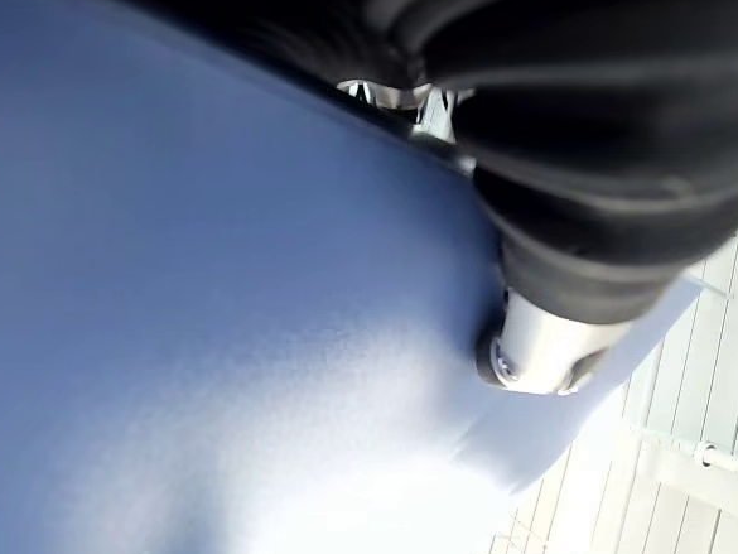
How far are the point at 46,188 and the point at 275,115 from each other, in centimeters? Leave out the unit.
4

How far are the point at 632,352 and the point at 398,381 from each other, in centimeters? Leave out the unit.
9

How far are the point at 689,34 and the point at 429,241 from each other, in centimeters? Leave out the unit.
6

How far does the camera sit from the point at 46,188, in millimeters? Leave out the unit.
64

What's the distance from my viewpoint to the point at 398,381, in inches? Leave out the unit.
4

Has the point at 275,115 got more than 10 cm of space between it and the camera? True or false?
false

